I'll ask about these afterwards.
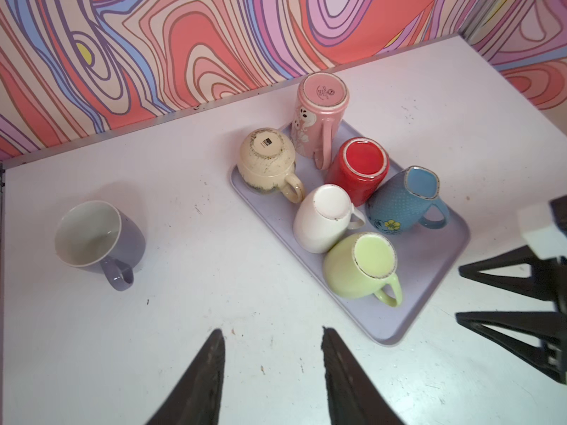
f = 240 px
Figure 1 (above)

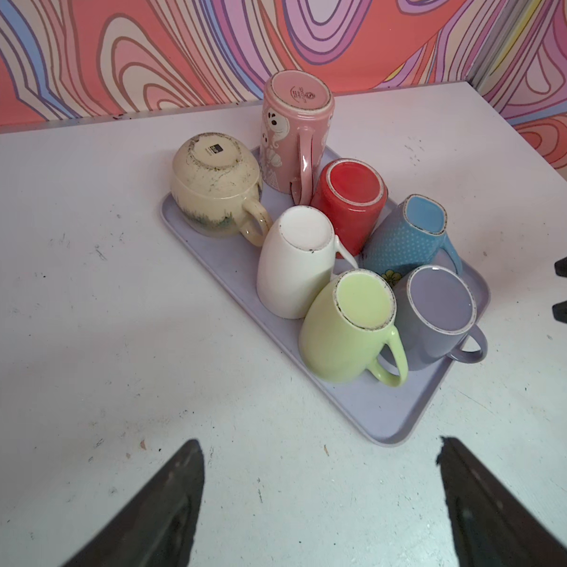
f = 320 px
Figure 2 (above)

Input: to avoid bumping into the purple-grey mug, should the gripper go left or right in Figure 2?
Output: left
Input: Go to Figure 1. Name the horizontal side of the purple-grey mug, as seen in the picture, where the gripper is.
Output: right
